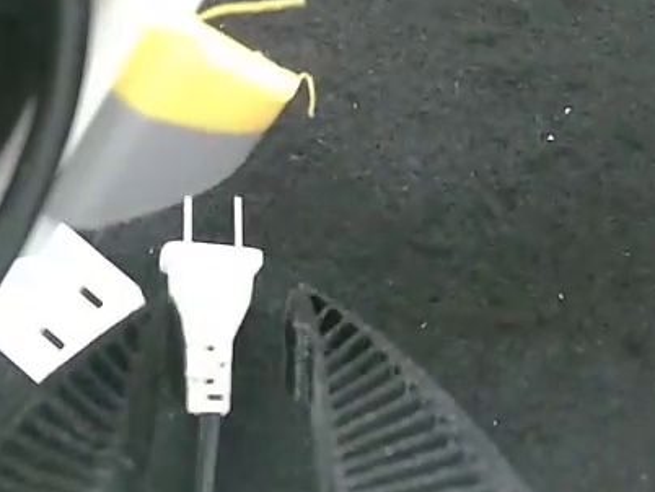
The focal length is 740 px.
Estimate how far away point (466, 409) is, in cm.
18.0
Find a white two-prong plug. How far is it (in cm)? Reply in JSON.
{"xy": [209, 305], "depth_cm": 12.7}
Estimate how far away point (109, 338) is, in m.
0.113
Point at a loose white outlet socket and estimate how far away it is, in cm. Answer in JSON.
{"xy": [59, 321], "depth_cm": 17.6}
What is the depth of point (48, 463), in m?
0.089
